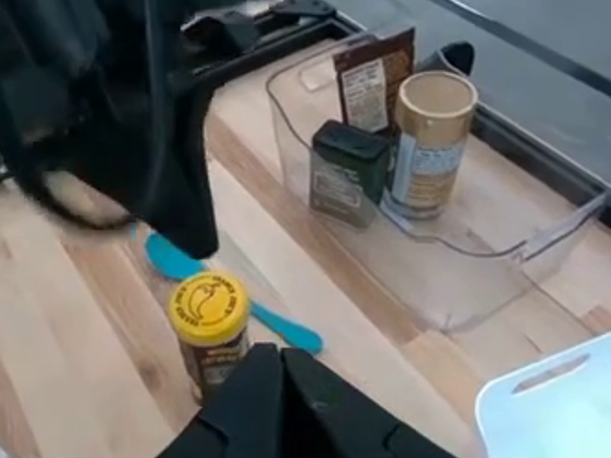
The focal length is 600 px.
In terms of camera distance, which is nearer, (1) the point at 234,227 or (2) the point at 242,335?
(2) the point at 242,335

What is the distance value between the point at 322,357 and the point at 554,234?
21.8cm

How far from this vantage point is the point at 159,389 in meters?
0.434

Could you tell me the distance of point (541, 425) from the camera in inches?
16.25

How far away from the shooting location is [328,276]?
1.667ft

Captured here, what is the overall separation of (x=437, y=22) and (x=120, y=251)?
2307 mm

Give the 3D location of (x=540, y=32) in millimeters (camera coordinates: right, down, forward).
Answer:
(896, -758, 2509)

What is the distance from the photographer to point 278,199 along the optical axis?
0.570m

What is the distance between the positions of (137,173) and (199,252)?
50 mm

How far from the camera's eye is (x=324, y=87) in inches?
21.48

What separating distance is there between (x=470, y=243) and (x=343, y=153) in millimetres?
141

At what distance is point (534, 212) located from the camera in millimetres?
561

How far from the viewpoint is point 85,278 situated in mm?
502

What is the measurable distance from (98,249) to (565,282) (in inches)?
15.60

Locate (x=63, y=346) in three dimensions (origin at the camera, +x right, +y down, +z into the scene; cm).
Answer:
(-19.5, 9.4, 45.6)

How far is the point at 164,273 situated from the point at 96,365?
0.098 meters

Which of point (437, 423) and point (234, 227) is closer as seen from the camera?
point (437, 423)

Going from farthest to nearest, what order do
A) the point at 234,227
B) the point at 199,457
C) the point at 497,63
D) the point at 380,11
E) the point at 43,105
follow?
the point at 380,11 → the point at 497,63 → the point at 234,227 → the point at 43,105 → the point at 199,457

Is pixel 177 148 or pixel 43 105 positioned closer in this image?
pixel 43 105

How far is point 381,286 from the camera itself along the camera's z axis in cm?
50.3

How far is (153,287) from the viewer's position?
1.628 ft

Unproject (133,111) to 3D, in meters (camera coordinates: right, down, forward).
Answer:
(-0.065, -0.044, 0.223)

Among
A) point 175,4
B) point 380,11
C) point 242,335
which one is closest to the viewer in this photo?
point 175,4
